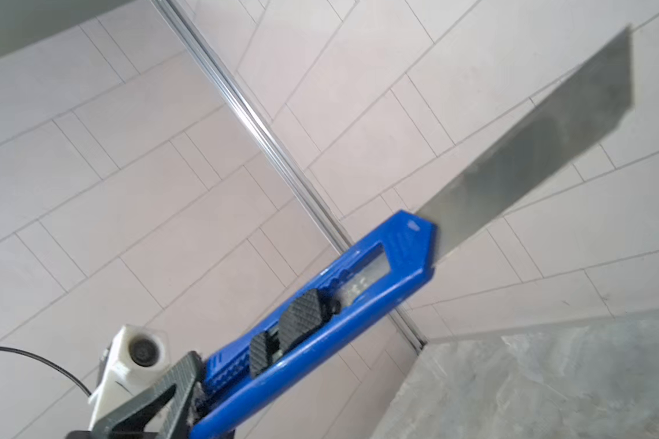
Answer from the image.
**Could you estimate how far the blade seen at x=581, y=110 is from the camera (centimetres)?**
From the lens, the blade seen at x=581, y=110 is about 7.8 cm away.

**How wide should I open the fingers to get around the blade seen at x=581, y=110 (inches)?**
The blade seen at x=581, y=110 has a width of 0.5 in.

